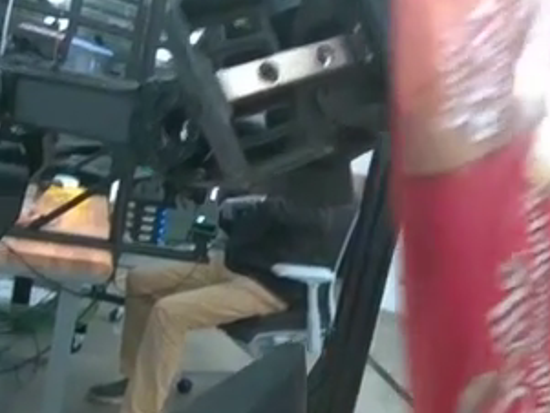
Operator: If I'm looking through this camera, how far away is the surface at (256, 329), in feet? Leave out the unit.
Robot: 8.4
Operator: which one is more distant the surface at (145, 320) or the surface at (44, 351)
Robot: surface at (44, 351)
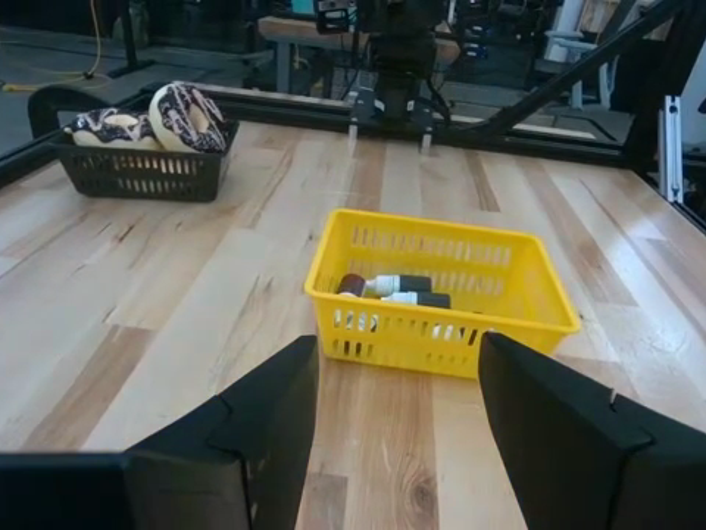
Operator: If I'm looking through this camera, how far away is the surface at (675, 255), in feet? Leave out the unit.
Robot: 1.5
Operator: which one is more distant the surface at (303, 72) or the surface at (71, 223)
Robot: surface at (303, 72)
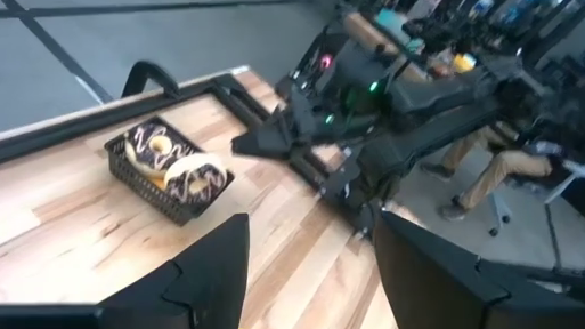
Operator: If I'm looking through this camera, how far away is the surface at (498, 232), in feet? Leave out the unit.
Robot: 9.7
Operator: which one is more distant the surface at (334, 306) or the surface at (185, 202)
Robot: surface at (334, 306)
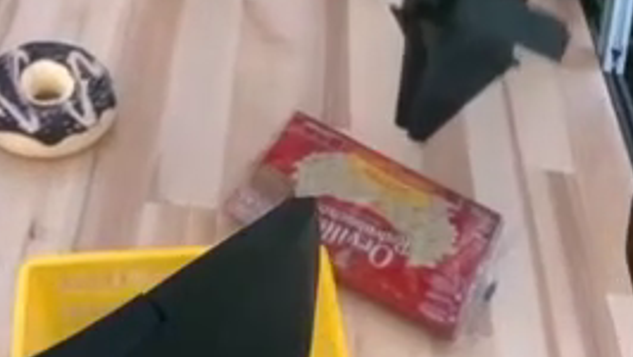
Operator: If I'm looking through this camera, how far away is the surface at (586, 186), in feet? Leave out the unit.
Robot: 1.9
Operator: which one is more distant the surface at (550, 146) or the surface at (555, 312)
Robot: surface at (550, 146)
